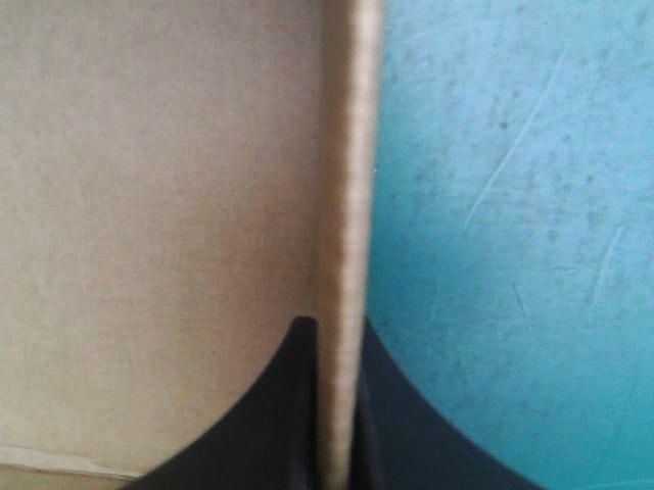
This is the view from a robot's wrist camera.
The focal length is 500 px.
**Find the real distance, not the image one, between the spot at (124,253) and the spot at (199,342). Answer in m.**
0.039

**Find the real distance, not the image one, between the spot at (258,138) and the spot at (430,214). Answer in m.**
0.060

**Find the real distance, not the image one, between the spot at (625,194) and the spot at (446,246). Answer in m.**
0.056

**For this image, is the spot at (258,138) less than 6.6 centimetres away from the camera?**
Nope

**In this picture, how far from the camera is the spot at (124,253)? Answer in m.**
0.169

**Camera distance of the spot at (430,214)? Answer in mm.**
163

